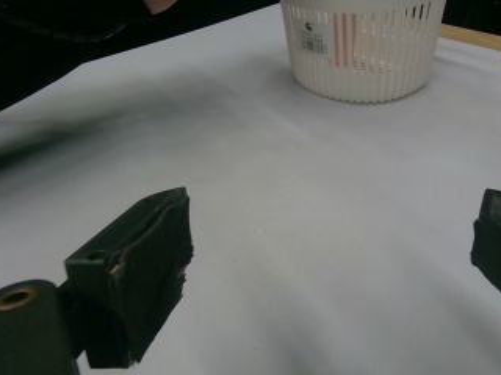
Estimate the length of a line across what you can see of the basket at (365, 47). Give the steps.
Physical size ≈ 13.6 cm
Edge pixels: (288, 51), (434, 51)
Apparent size = 434 - 288 = 146 px
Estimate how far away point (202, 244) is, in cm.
21.4
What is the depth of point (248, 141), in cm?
29.6
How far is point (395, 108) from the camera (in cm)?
31.1
